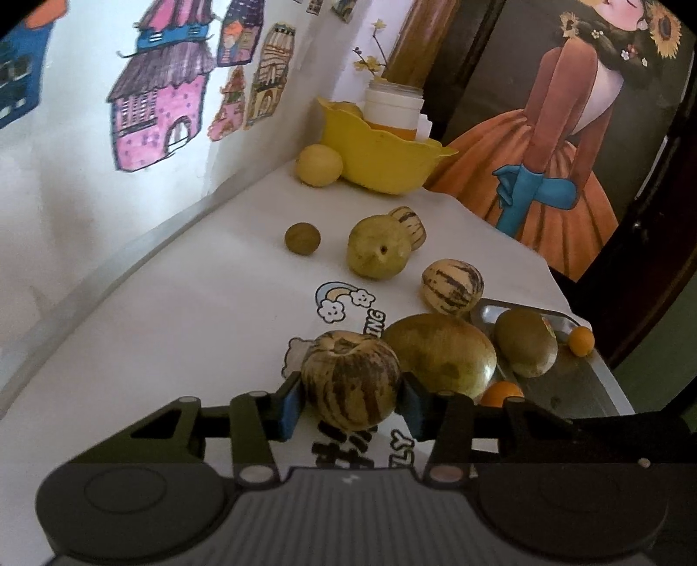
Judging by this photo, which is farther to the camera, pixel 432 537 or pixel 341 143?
pixel 341 143

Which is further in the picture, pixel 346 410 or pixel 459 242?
pixel 459 242

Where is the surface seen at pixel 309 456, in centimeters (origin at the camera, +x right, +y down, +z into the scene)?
(-2.0, 7.4, 14.4)

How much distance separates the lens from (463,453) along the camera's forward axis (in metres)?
0.067

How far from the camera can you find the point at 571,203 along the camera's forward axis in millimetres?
705

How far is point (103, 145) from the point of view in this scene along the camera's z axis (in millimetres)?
104

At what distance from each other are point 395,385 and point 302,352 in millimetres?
74

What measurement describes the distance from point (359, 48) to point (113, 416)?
1.699ft

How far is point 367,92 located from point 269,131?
6.74 inches

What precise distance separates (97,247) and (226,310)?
0.090 meters

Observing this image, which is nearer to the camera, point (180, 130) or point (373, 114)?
point (180, 130)

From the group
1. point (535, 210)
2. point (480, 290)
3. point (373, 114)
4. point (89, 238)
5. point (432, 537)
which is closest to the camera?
point (432, 537)

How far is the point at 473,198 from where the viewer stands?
773 mm

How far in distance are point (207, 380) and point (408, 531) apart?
13.8cm

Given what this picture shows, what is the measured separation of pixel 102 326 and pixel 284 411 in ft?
0.411

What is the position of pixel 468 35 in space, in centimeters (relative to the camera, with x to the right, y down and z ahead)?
(27.4, -62.0, 52.1)

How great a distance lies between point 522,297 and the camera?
37.6 cm

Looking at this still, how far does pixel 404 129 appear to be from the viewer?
0.396 m

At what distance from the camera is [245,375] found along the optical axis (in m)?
0.164

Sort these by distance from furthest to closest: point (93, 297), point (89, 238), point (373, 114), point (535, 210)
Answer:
point (535, 210)
point (373, 114)
point (93, 297)
point (89, 238)

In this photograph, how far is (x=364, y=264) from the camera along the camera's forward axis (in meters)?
0.252

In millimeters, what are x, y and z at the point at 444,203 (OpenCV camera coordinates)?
(164, -174, 535)

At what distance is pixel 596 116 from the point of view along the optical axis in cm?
54.4
